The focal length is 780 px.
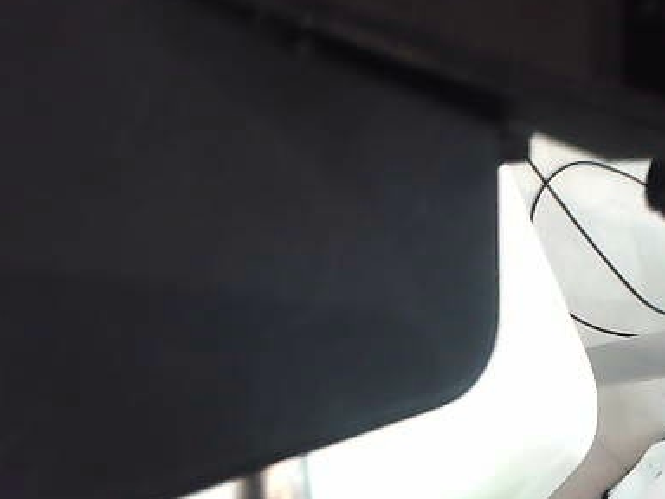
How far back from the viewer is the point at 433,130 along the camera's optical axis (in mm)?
108

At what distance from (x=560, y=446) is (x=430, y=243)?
36.8cm

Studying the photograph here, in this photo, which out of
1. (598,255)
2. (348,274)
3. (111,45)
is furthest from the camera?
(598,255)

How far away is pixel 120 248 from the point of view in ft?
0.271

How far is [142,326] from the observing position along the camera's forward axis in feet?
0.279

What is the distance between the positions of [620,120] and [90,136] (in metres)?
0.075

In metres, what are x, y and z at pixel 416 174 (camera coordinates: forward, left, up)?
(0.107, -0.011, 0.010)

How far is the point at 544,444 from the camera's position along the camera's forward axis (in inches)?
17.00

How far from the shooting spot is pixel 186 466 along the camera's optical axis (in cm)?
8.9

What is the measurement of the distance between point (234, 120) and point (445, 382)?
0.163 feet

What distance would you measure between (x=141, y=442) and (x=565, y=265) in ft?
5.313

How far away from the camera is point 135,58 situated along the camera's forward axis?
0.080 m

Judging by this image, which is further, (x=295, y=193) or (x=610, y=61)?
(x=610, y=61)

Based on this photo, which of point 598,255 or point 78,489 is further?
point 598,255

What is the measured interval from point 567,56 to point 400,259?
0.133ft

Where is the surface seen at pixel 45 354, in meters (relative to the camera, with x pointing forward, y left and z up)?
(0.080, 0.028, -0.010)

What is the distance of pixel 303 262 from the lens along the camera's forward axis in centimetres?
9.7

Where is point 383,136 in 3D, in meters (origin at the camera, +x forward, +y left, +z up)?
(0.103, -0.007, 0.015)

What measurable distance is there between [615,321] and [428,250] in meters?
1.683

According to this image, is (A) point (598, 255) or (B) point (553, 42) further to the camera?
(A) point (598, 255)

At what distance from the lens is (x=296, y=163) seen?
95 mm

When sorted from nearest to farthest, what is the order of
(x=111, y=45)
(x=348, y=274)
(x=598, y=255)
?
(x=111, y=45)
(x=348, y=274)
(x=598, y=255)

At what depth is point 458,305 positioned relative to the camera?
0.114m
